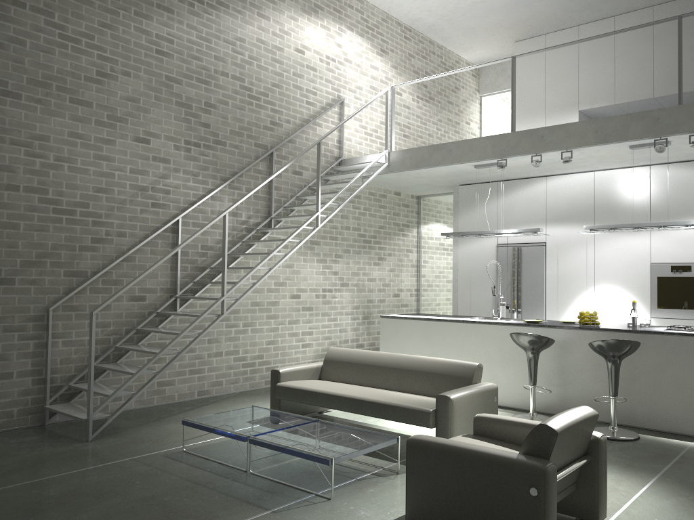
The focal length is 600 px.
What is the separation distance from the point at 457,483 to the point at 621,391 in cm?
364

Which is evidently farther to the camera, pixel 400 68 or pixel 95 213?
pixel 400 68

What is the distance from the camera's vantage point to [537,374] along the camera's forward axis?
6.67 meters

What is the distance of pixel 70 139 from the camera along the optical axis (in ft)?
19.8

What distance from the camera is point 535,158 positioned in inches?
296

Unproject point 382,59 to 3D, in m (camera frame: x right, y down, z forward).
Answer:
(0.60, -3.37, 10.08)

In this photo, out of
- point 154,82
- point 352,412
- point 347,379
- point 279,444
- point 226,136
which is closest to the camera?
point 279,444

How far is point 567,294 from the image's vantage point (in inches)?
330

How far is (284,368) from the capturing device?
606cm

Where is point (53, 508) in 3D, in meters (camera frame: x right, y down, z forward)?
(-1.80, 1.53, 3.69)

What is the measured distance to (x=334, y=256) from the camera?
29.8ft

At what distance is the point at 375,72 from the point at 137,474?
7534 mm

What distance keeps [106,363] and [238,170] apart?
286 centimetres

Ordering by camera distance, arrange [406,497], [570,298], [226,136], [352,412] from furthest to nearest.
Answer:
1. [570,298]
2. [226,136]
3. [352,412]
4. [406,497]

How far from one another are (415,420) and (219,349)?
3338 mm

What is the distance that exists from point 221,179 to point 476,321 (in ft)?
11.7

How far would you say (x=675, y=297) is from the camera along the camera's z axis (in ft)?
24.6

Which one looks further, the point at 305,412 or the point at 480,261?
the point at 480,261

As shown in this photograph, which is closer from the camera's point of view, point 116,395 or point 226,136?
point 116,395

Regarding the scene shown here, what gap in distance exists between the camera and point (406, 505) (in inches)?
135

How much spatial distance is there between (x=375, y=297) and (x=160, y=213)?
4.12 meters

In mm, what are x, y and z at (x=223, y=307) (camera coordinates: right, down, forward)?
(-1297, 504, 6337)

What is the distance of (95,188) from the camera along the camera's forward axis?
624 centimetres
